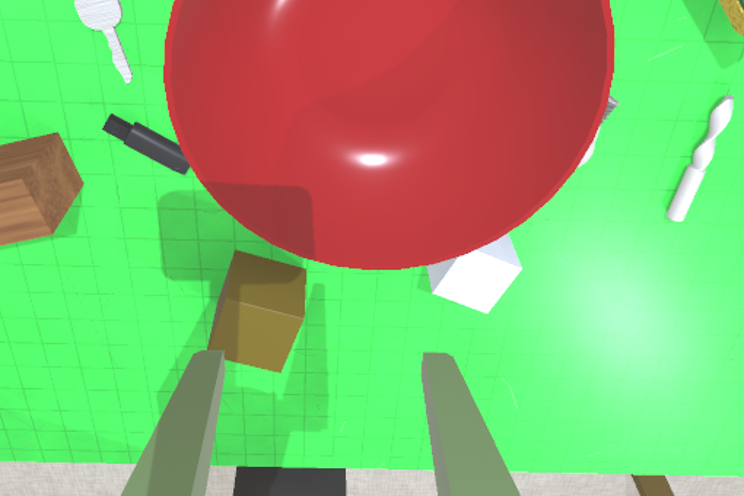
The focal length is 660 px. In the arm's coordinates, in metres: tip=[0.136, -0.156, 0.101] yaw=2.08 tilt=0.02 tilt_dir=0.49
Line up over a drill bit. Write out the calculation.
Drill bit: at (700, 161)
Spot straight below the gripper: (326, 49)
Error right in the image ≈ 0.194 m
Error up in the image ≈ -0.056 m
Image right, in the arm's axes = (cos(yaw), sin(yaw)) = (cos(2.08), sin(2.08)) = (-0.487, 0.873)
Image up, in the arm's axes = (-sin(yaw), cos(yaw)) = (-0.873, -0.487)
Move = error right × image right + error up × image up = 0.194 × (-0.487, 0.873) + (-0.056) × (-0.873, -0.487) = (-0.046, 0.197) m
Target = tip + move = (0.136, -0.156) + (-0.046, 0.197) = (0.090, 0.041) m
Length of the move = √((-0.046)² + 0.197²) = 0.202 m
Lined up before the move (within 0.02 m)? 0.202 ≥ 0.02, so no
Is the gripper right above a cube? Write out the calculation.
Cube: at (258, 311)
Spot straight below the gripper: (326, 49)
Error right in the image ≈ -0.033 m
Error up in the image ≈ -0.128 m
Image right, in the arm's axes = (cos(yaw), sin(yaw)) = (cos(2.08), sin(2.08)) = (-0.487, 0.873)
Image up, in the arm's axes = (-sin(yaw), cos(yaw)) = (-0.873, -0.487)
Move = error right × image right + error up × image up = -0.033 × (-0.487, 0.873) + (-0.128) × (-0.873, -0.487) = (0.128, 0.034) m
Target = tip + move = (0.136, -0.156) + (0.128, 0.034) = (0.264, -0.122) m
Length of the move = √(0.128² + 0.034²) = 0.132 m
Lined up (within 0.02 m)? 0.132 ≥ 0.02, so no
